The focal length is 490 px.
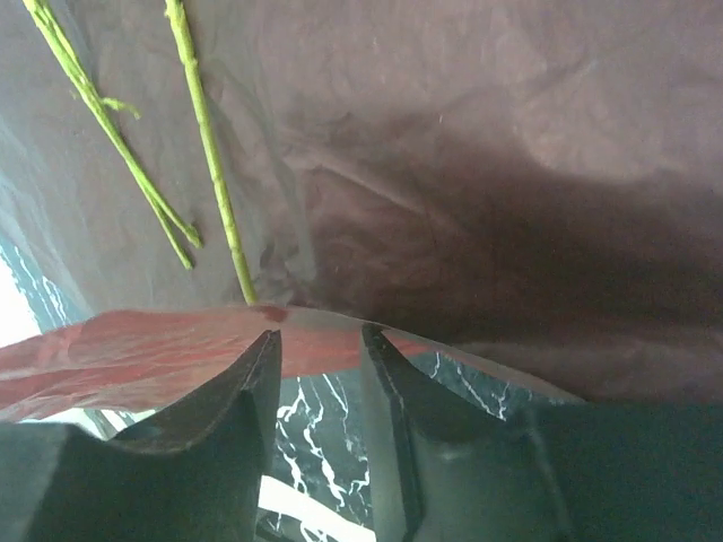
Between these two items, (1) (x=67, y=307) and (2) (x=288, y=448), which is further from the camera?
(1) (x=67, y=307)

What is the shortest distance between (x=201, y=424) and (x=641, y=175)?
0.385ft

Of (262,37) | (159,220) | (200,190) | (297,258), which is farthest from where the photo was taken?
(159,220)

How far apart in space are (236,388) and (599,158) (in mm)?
106

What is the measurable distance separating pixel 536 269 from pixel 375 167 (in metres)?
0.067

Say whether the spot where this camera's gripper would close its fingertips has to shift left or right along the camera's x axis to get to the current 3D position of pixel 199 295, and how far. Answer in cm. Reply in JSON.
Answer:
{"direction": "left", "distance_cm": 8.2}

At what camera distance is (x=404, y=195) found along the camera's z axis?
0.177 m

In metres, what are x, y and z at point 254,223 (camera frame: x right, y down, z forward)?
(-0.053, -0.024, 0.239)

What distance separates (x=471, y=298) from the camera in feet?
0.577

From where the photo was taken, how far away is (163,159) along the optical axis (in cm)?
26.0

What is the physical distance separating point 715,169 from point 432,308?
0.320ft

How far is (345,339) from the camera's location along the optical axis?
0.223 metres

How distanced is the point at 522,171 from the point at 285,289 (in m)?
0.137

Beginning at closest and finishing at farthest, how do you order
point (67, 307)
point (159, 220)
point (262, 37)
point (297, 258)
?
point (262, 37) → point (297, 258) → point (159, 220) → point (67, 307)

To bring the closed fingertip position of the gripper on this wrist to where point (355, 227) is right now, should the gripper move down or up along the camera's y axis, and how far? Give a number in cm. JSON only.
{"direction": "up", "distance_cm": 3.7}

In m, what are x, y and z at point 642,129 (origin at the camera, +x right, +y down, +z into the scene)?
(0.067, -0.034, 0.122)

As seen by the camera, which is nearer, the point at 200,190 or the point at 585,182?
the point at 585,182

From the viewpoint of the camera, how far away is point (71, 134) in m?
0.304

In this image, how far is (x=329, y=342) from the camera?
226 mm

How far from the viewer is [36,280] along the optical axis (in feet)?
1.496

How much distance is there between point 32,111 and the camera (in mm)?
321

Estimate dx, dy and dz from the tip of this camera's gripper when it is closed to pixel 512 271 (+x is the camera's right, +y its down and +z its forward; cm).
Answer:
(6.7, -1.9, 1.3)

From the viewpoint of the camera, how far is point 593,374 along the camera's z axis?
158mm

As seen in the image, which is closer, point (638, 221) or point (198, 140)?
point (638, 221)

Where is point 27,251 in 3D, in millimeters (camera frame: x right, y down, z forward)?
(-314, -19, 436)

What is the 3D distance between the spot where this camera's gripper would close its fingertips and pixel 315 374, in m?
0.111

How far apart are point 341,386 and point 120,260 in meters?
0.193
